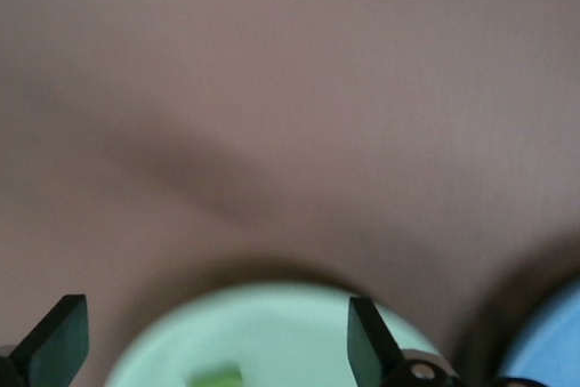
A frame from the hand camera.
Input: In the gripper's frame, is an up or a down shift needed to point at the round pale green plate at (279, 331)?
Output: down
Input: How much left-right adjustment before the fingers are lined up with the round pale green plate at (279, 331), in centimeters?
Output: right by 3
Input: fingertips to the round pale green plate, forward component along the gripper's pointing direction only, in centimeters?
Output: 7
